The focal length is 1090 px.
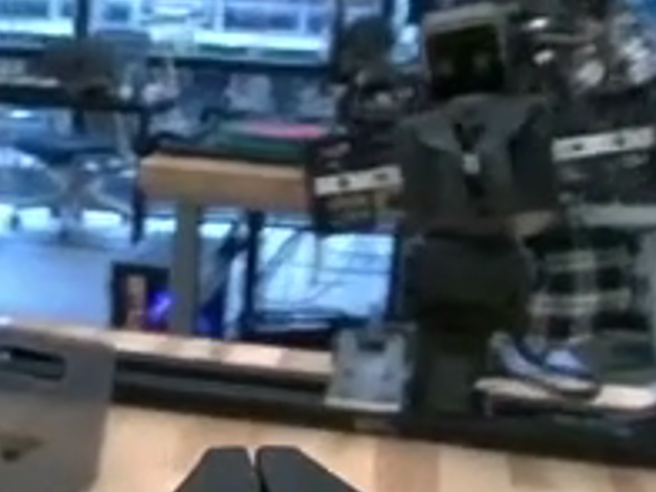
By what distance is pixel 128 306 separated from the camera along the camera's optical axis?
2693 millimetres

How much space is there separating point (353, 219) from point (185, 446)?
21.5 centimetres

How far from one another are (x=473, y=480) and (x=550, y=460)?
0.07 meters

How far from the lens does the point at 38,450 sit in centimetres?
56.3

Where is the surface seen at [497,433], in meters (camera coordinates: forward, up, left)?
(0.776, -0.131, -0.114)

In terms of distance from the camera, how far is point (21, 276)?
4108 mm

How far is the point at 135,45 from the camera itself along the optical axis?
398.3cm

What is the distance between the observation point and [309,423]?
0.79 metres

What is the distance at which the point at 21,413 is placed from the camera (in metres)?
0.67

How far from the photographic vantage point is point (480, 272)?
742 millimetres

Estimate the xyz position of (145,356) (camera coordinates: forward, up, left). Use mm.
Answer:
(851, -88, 147)

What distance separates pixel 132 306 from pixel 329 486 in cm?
263.9

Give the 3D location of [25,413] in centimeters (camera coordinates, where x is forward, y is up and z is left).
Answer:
(66.9, -10.7, 19.4)

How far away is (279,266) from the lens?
3127 millimetres

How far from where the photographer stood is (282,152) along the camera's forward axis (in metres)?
2.19
